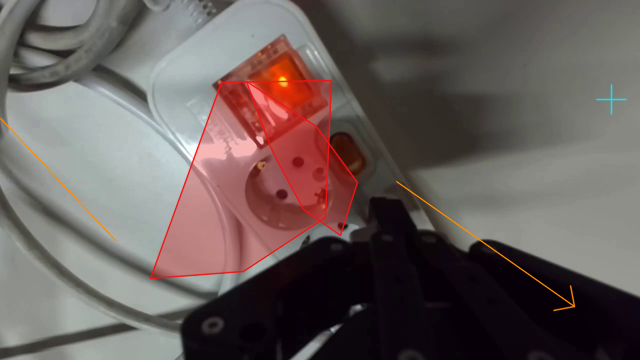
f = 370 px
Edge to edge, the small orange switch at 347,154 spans 1.2 cm.
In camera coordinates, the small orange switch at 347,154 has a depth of 16.1 cm.
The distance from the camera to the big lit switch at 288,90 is 14.8 cm.
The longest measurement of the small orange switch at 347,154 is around 2.2 cm.
